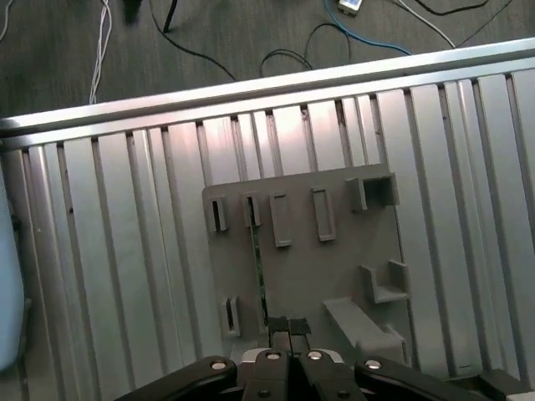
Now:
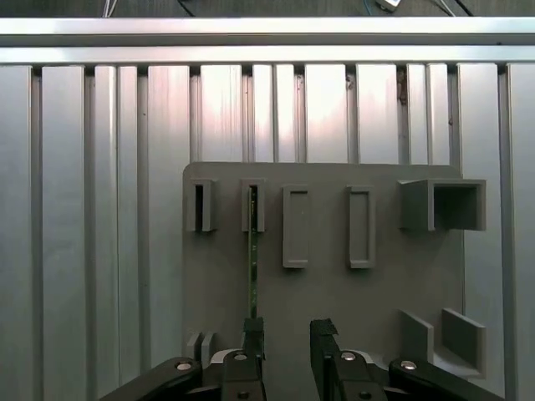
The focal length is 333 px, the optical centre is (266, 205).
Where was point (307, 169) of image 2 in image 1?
[282, 180]
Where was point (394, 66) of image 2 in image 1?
[332, 101]
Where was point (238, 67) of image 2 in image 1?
[228, 117]
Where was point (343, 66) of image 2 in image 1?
[298, 106]
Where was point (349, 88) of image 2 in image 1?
[305, 119]
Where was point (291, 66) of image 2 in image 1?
[263, 111]
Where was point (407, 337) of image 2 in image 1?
[364, 280]
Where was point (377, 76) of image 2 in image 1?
[322, 110]
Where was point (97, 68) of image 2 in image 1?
[134, 132]
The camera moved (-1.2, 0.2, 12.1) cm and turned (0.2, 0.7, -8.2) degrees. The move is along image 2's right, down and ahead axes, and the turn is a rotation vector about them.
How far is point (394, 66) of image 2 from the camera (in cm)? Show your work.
Same point in image 1: (332, 101)
Lens distortion: small
With the camera's turn undone = (332, 101) rotated by (-0.2, -0.7, 8.2) degrees = (342, 113)
Parallax in x = 342 − 394 = -52 px
Pixels from centre = 342 − 266 = 76 px
Depth = (focal length × move right − pixels from centre × move ahead) ÷ parallax = (333 × (-1.2) − 76 × 12.1) ÷ (-52) = (-399.6 − 919.6) ÷ (-52) = -1319.2 ÷ (-52) = 25.4 cm
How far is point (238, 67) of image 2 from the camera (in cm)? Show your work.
Same point in image 1: (228, 117)
Lens distortion: small
With the camera's turn undone = (228, 117) rotated by (-0.2, -0.7, 8.2) degrees = (237, 113)
Parallax in y = 113 − 67 = 46 px
Pixels from centre = 113 − 205 = -92 px
Depth = (focal length × move down − pixels from centre × move ahead) ÷ parallax = (333 × 0.2 − (-92) × 12.1) ÷ 46 = (66.6 − (-1113.2)) ÷ 46 = 1179.8 ÷ 46 = 25.6 cm
